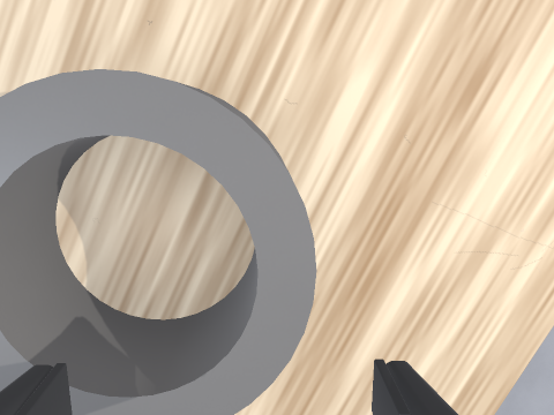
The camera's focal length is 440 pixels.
Query: Is my end effector aligned on the roll of tape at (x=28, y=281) inside 32 millimeters? Write 1 for yes and 0 for no.
Result: 0
Query: The spot at (x=13, y=249) sideways from the fingers: how far? Reply in plain English.
Result: The sideways correction needed to align the end effector with the spot at (x=13, y=249) is 68 millimeters left.
Query: Which gripper-frame move puts the fingers right at the spot at (x=427, y=12)? Reply in plain English.
Result: The arm brings its fingertips to the spot at (x=427, y=12) by translating the gripper 66 millimeters right, 90 millimeters up and 79 millimeters forward.
Query: How much distance separates the camera from the roll of tape? Reply in plain English.
Result: Measured from the camera, the roll of tape is 142 millimeters away.
